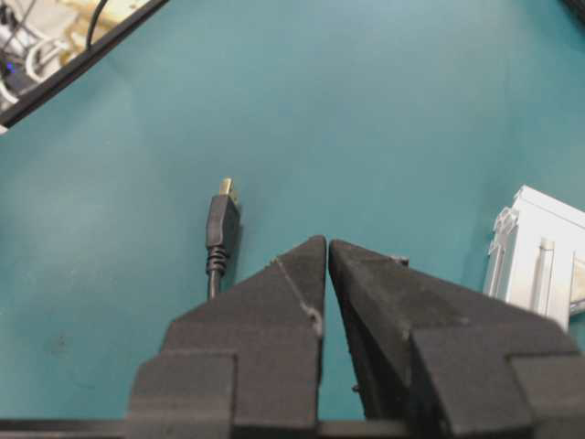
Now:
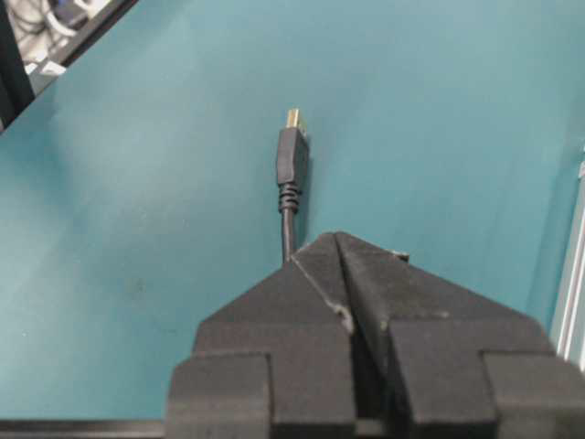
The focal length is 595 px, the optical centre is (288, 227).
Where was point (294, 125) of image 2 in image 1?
[226, 193]
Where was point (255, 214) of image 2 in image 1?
[183, 277]
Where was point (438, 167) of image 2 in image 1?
[360, 240]
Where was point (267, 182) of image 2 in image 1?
[197, 249]
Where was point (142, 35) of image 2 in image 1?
[85, 105]
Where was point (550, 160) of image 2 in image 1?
[463, 238]
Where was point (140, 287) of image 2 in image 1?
[61, 344]
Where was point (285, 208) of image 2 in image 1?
[212, 269]
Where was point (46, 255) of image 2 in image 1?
out of view
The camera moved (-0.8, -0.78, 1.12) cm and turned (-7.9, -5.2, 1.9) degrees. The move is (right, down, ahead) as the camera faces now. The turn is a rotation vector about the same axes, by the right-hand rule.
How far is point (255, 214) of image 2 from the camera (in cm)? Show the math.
Same point in image 1: (183, 277)
Lens distortion: small
Corrected for the turn = (183, 277) rotated by (7.9, 5.2, -1.9) degrees = (239, 197)
Parallax in y = 197 - 214 = -17 px
Pixels from centre = 197 - 227 = -30 px
Depth = (focal length × move down - pixels from centre × move ahead) / parallax = (595 × (-0.78) - (-30) × 1.12) / (-17) = (-464.1 - (-33.6)) / (-17) = -430.5 / (-17) = 25.3 cm
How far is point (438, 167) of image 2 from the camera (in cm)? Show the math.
Same point in image 1: (360, 240)
Lens distortion: small
Corrected for the turn = (360, 240) rotated by (7.9, 5.2, -1.9) degrees = (415, 154)
Parallax in x = 415 - 438 = -23 px
Pixels from centre = 415 - 288 = 127 px
Depth = (focal length × move right - pixels from centre × move ahead) / parallax = (595 × (-0.8) - 127 × 1.12) / (-23) = (-476 - 142.24) / (-23) = -618.24 / (-23) = 26.9 cm
